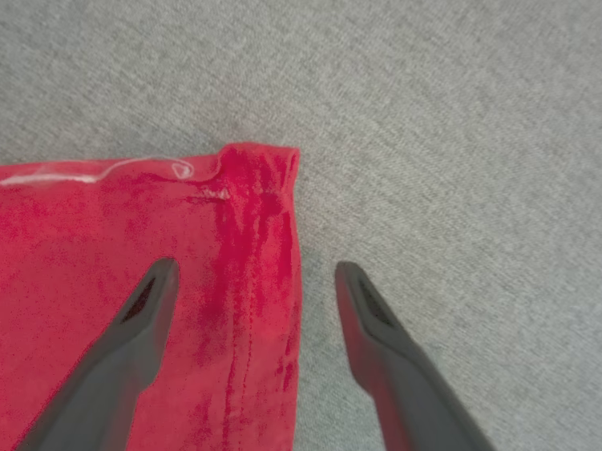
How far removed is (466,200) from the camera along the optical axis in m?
0.147

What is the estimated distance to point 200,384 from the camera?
0.127 m

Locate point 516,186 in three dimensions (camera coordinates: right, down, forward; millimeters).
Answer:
(75, -14, 151)

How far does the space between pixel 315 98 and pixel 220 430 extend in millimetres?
116

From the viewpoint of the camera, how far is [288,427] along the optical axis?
136 millimetres

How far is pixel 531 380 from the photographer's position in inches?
6.33

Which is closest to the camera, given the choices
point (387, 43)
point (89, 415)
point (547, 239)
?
point (89, 415)

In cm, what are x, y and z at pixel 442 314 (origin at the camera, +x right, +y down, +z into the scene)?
(5.0, 3.2, 14.8)

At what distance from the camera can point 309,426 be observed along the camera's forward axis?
0.142m

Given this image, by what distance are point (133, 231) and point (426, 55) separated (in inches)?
4.46

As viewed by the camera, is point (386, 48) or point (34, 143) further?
point (386, 48)

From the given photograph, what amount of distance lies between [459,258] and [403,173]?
37 mm

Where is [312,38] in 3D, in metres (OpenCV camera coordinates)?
(0.003, -0.060, 0.129)

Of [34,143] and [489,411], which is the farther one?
[489,411]

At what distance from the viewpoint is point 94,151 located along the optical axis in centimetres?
11.5

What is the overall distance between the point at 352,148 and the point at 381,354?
0.076 metres

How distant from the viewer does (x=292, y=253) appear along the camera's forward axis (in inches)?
5.08

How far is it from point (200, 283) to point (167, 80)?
0.065 m

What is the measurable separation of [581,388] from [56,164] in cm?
21.0

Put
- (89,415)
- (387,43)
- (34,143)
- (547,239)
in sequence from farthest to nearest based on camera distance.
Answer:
1. (547,239)
2. (387,43)
3. (34,143)
4. (89,415)

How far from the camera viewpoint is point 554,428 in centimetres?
16.6

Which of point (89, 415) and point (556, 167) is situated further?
point (556, 167)

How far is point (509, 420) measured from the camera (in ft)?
0.527
